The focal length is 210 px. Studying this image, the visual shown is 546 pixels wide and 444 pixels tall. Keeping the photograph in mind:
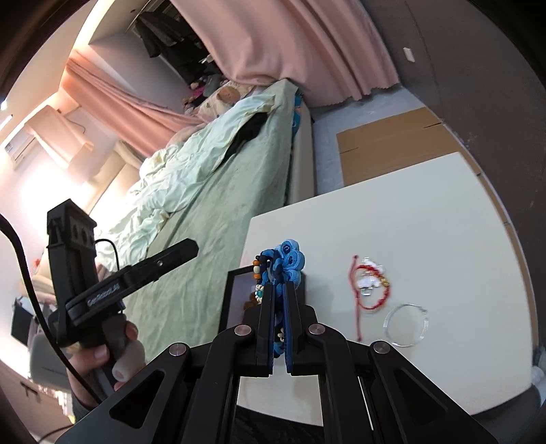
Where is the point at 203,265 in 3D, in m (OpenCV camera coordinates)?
(-0.170, 0.072, 0.473)

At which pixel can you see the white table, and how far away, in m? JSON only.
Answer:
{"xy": [427, 222], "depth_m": 0.228}

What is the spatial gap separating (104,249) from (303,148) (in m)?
1.347

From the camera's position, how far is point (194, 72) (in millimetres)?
1595

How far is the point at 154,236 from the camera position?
84.5cm

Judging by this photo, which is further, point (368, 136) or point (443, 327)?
point (368, 136)

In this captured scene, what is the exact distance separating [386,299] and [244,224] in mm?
344

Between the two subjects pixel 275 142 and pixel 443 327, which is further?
pixel 275 142

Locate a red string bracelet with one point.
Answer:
(370,287)

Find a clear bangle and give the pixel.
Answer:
[406, 324]

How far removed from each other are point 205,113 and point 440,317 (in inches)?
81.41

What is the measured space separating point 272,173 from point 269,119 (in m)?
0.363

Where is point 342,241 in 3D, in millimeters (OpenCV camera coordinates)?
(97, 9, 299)

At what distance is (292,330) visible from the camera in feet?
0.260

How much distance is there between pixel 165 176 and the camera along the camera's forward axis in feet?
3.658

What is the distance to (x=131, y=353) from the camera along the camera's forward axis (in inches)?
5.66

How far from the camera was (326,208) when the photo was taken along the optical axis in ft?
1.152

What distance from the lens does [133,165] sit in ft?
6.589

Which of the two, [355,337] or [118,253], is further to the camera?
[118,253]

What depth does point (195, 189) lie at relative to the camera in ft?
2.530
